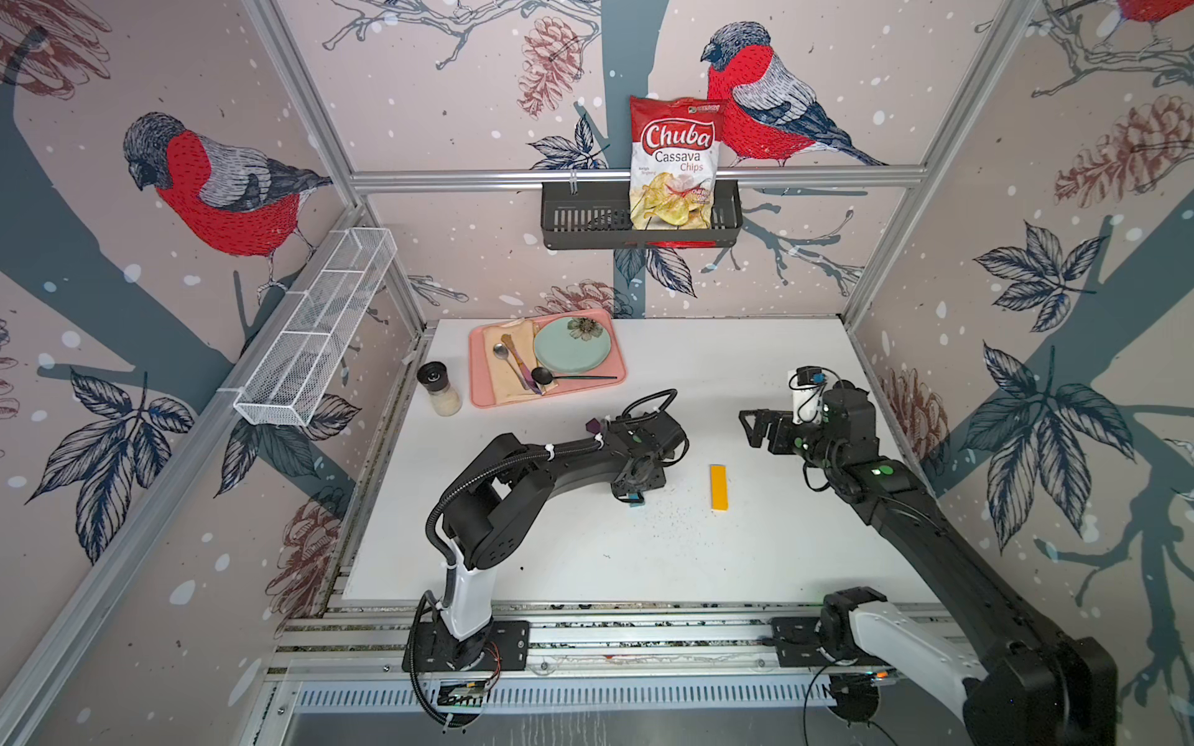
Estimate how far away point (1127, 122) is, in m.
0.592
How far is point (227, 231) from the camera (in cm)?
67.9
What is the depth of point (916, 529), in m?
0.507
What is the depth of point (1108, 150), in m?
0.614
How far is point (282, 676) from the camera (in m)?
0.727
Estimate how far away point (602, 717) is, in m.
0.688
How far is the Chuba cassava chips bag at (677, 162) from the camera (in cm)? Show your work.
True size: about 24.0 cm
Edge pixels: (677, 95), (677, 228)
Size in the image = 228 - 95 = 133 px
Focal length: about 450 px
Depth = focal length * true size / size in the image = 450 * 24.0 / 133 = 81.2 cm
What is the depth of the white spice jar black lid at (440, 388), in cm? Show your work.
True size: about 14.2 cm
Edge pixels: (425, 362), (455, 415)
Size in the image = sqrt((455 - 425)^2 + (415 - 362)^2) = 61 px
Depth = focal length * true size / size in the image = 450 * 14.2 / 61 = 104.8 cm
